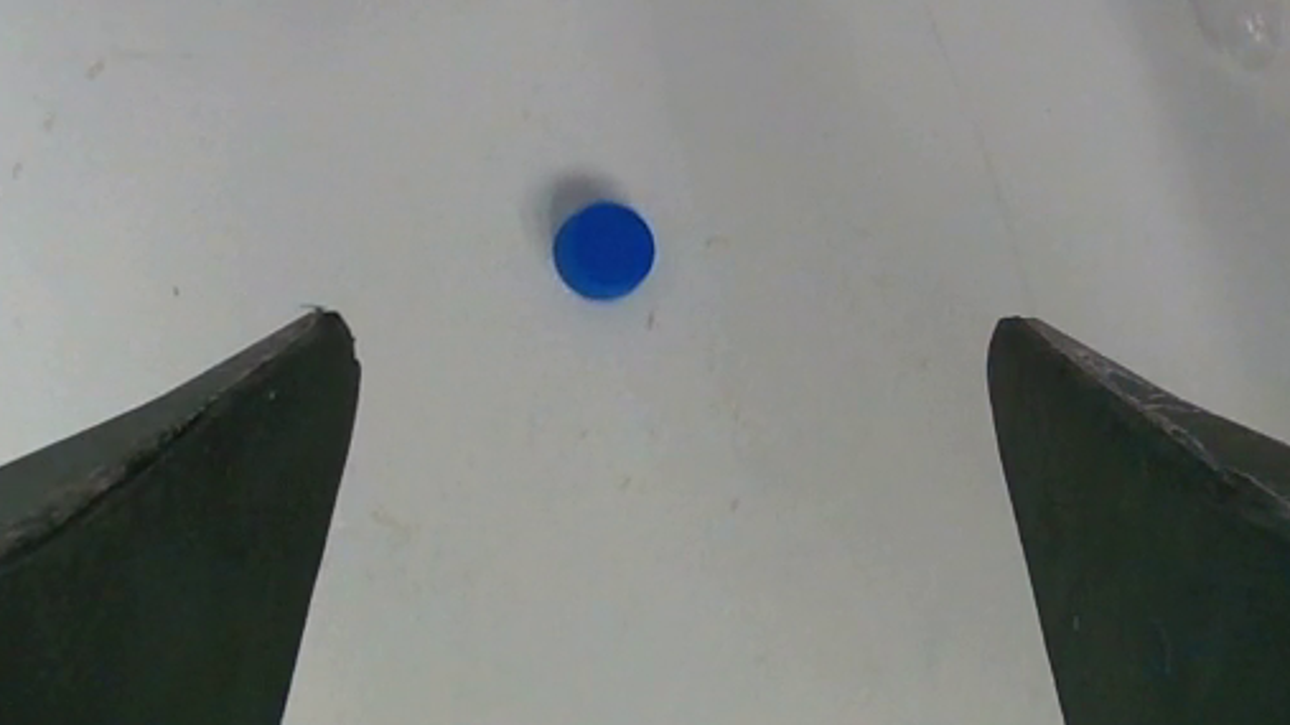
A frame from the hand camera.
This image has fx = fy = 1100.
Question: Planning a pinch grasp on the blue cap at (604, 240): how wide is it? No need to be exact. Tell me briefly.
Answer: Around 3 cm across.

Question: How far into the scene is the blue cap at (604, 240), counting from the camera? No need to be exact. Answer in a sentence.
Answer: The blue cap at (604, 240) sits about 34 cm away.

